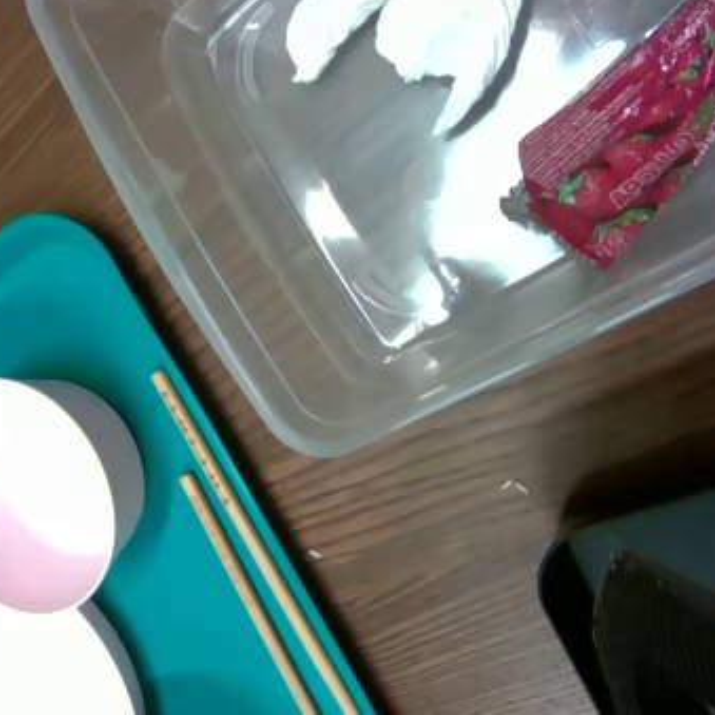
how much do we shift the wrist sideways to center the fingers on the wooden stick at (209, 462)
Use cm. Digits only. Use signs: + is right. -2.8
How much further along its pointing direction must the tool tip go to reach the level of the wooden stick at (209, 462), in cm? Digits only. 20.3
